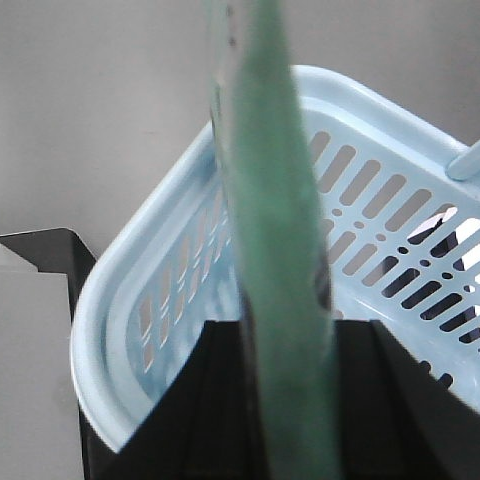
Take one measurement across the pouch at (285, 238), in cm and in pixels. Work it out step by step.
Physical size: about 1.4 cm
Edge pixels: (234, 245), (323, 233)
Size in the image = sqrt((323 - 234)^2 + (245 - 233)^2) = 90 px
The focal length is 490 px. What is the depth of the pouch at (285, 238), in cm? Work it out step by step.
Distance from the camera = focal length * physical size / size in the image = 490 * 1.4 / 90 = 7.6 cm
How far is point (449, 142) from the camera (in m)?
0.271
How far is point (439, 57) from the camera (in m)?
1.390
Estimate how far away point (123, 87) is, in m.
1.160
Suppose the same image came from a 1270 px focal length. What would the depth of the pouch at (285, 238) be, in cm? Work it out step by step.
Distance from the camera = focal length * physical size / size in the image = 1270 * 1.4 / 90 = 19.8 cm
